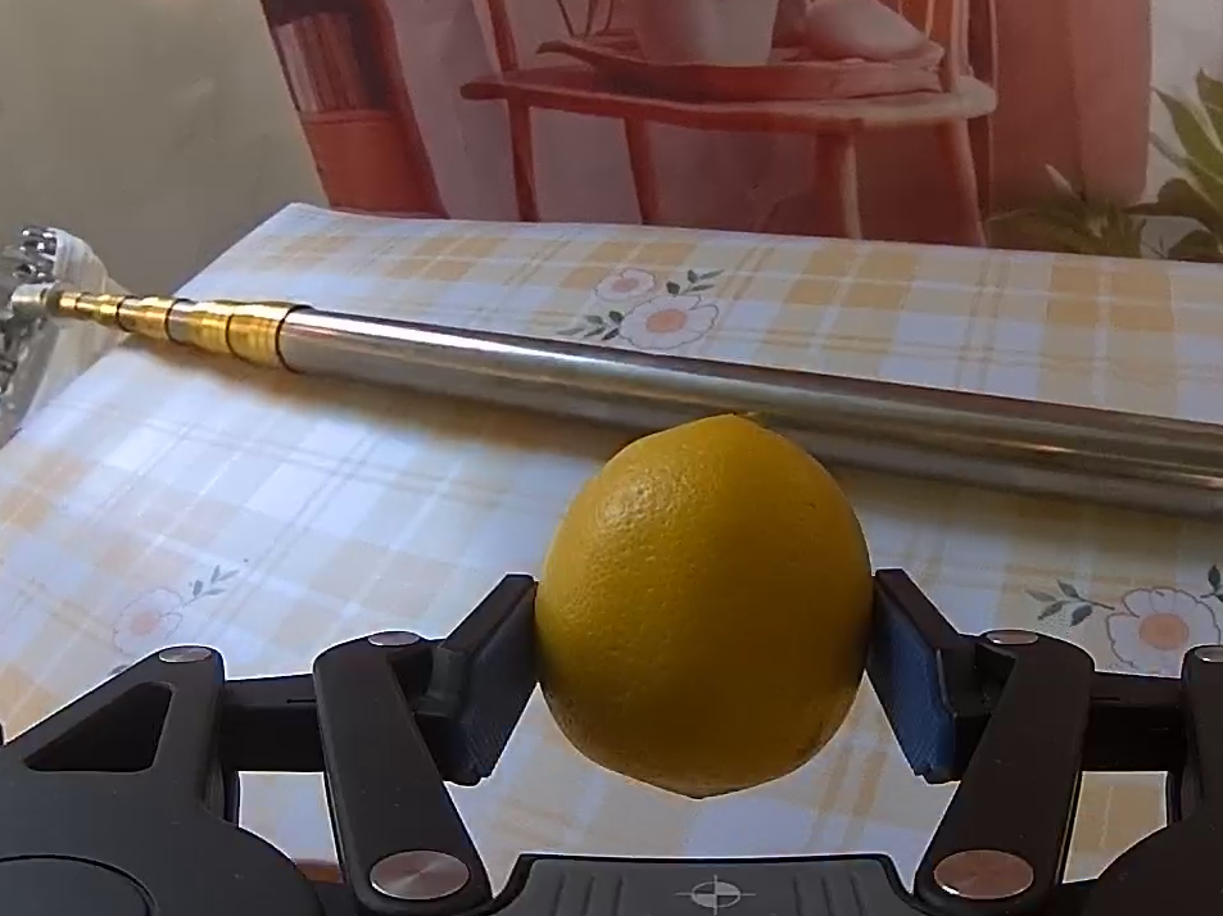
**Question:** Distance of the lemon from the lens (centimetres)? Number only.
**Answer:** 11.5

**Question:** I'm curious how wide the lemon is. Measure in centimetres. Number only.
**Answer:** 4.4

